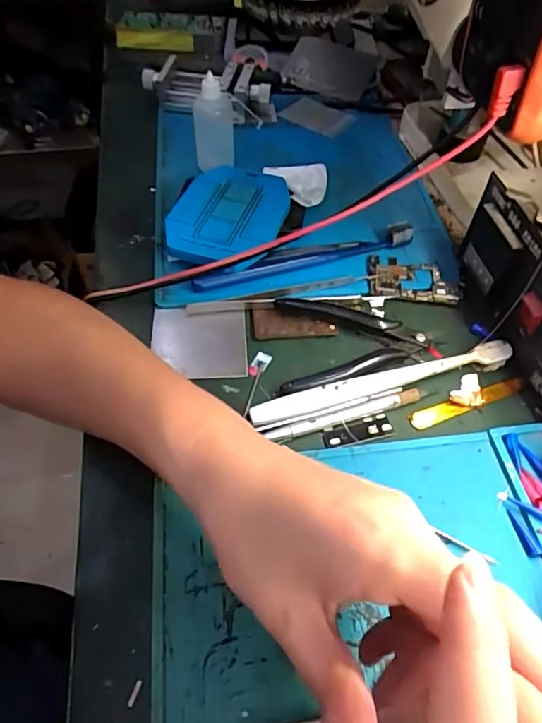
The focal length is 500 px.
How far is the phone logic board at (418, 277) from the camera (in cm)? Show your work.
Edge pixels: (366, 278), (459, 289)
True size across the view: about 7.5 cm
Size in pixels = sqrt((459 - 366)^2 + (289 - 278)^2) = 94 px
Depth = focal length * true size / size in pixels = 500 * 7.5 / 94 = 39.9 cm
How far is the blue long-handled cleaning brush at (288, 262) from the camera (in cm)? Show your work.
Edge pixels: (192, 282), (412, 231)
True size across the view: about 18.1 cm
Size in pixels = sqrt((412 - 192)^2 + (282 - 231)^2) = 226 px
Depth = focal length * true size / size in pixels = 500 * 18.1 / 226 = 40.0 cm
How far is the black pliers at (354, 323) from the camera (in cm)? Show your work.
Edge pixels: (273, 303), (435, 349)
True size across the view: about 12.1 cm
Size in pixels = sqrt((435 - 273)^2 + (349 - 303)^2) = 168 px
Depth = focal length * true size / size in pixels = 500 * 12.1 / 168 = 36.0 cm
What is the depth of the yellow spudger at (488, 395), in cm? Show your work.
Edge pixels: (410, 424), (521, 385)
True size across the view: about 7.9 cm
Size in pixels = sqrt((521 - 410)^2 + (424 - 385)^2) = 118 px
Depth = focal length * true size / size in pixels = 500 * 7.9 / 118 = 33.5 cm
